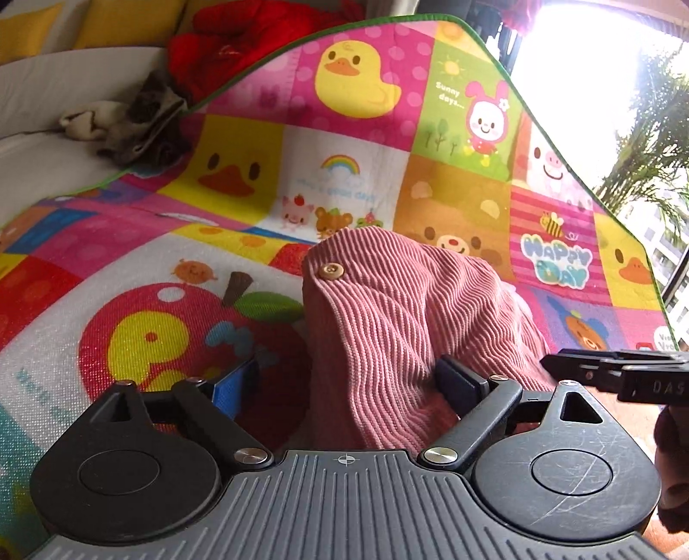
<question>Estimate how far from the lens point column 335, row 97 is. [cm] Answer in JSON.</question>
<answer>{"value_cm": 39.8}</answer>
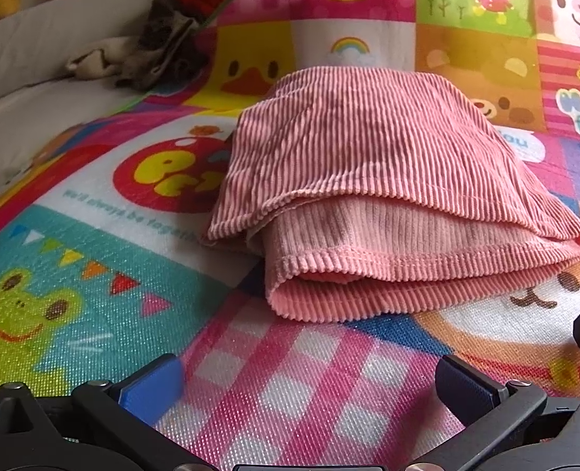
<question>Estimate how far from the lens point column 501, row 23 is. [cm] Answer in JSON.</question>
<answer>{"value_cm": 46.1}</answer>
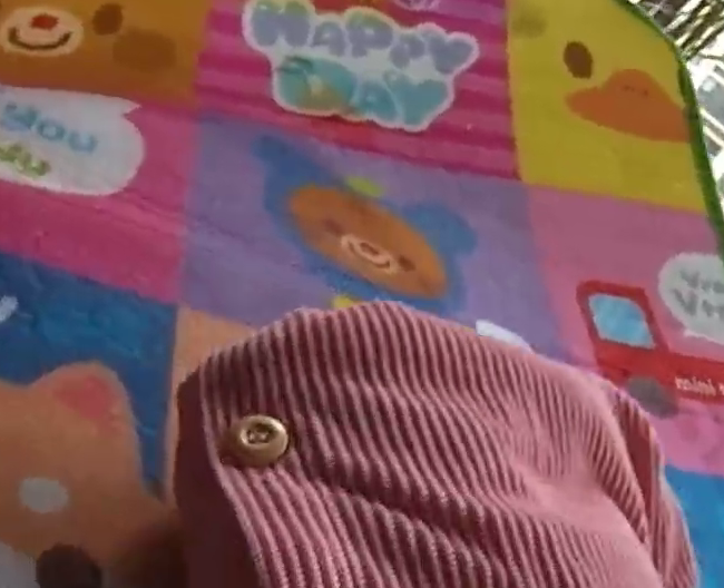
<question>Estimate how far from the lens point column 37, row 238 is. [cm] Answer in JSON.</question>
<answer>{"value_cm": 26.6}</answer>
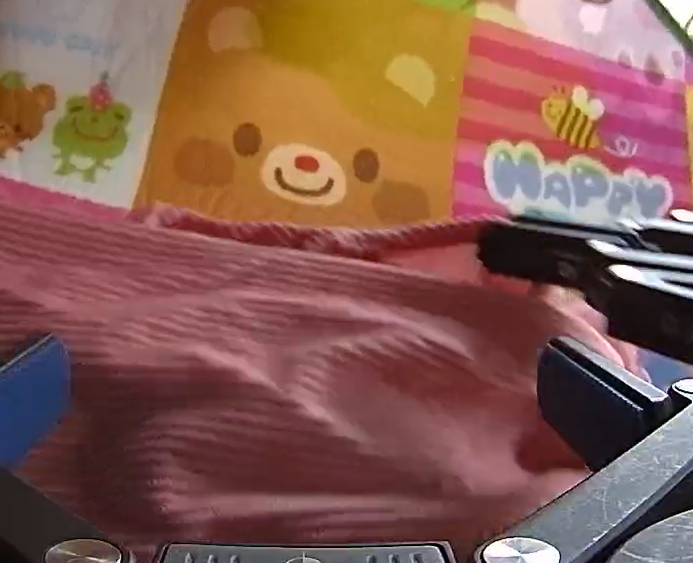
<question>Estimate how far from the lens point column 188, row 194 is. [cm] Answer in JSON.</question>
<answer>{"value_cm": 42.0}</answer>
